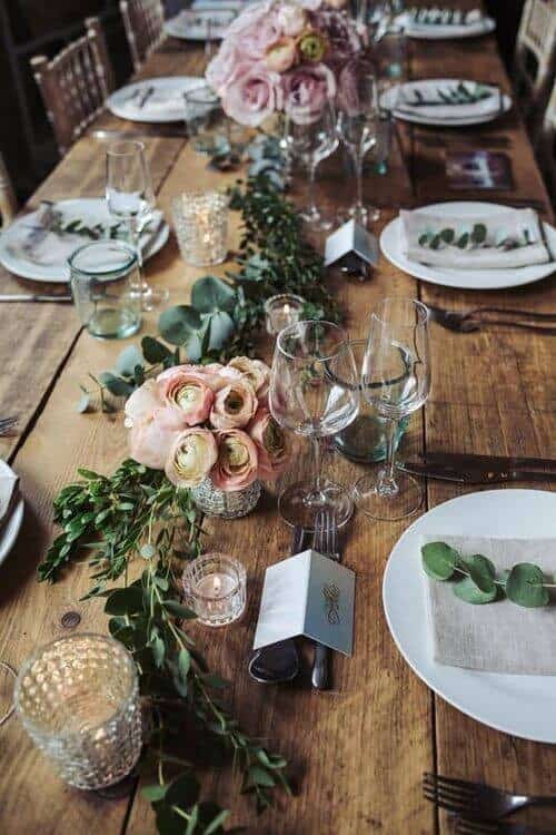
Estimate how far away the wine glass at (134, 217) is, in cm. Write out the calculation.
Edge pixels: (119, 140), (150, 311)
Physical span ≈ 28.2 cm
Span in the image = √((150 - 119)² + (311 - 140)²) = 174 px
Focal length ≈ 800 px
Depth = focal length · physical span / span in the image = 800 · 28.2 / 174 = 129.7 cm
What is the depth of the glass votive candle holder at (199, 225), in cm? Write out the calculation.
Edge pixels: (199, 192), (199, 268)
Physical span ≈ 13.1 cm
Span in the image = 268 - 192 = 76 px
Depth = focal length · physical span / span in the image = 800 · 13.1 / 76 = 137.9 cm
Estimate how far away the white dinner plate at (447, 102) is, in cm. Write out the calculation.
Edge pixels: (381, 102), (512, 102)
Physical span ≈ 31.4 cm
Span in the image = 512 - 381 = 131 px
Depth = focal length · physical span / span in the image = 800 · 31.4 / 131 = 191.8 cm
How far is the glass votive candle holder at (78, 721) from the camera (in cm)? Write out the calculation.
Edge pixels: (82, 633), (82, 791)
Physical span ≈ 13.2 cm
Span in the image = 791 - 633 = 158 px
Depth = focal length · physical span / span in the image = 800 · 13.2 / 158 = 66.8 cm
